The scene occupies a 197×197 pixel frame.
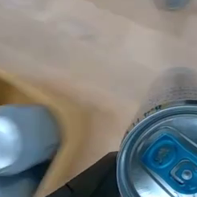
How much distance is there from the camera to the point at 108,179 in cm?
8.3

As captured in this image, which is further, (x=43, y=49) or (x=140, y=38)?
(x=43, y=49)

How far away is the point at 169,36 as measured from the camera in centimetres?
30.8

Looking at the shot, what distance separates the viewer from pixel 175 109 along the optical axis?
3.25 inches

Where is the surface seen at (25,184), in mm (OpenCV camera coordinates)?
(-77, 94, 302)

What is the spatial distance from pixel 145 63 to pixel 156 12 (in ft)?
0.202

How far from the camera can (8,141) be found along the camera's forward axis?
9.59 inches

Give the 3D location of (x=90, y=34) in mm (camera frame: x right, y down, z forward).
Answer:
(-8, -81, 346)

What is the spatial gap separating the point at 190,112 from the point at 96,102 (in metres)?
0.267

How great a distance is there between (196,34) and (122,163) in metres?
0.253

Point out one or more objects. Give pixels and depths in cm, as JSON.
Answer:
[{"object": "slim silver-blue soda can", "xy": [188, 167], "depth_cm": 8.3}]

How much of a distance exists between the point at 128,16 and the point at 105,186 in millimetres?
280

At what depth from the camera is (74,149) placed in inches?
12.54

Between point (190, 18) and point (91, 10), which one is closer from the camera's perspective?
point (190, 18)

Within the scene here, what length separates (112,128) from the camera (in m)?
0.340

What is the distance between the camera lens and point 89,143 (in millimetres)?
352

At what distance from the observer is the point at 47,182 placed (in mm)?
279

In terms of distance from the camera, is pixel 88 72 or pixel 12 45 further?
pixel 12 45
